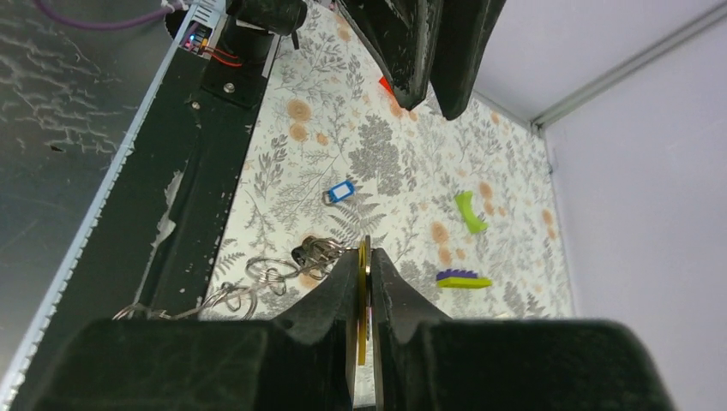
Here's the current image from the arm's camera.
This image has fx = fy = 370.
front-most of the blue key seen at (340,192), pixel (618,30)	blue key seen at (340,192)
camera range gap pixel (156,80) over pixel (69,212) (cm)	9.7
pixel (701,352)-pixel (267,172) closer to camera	pixel (267,172)
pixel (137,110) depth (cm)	43.1
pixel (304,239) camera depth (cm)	49.2
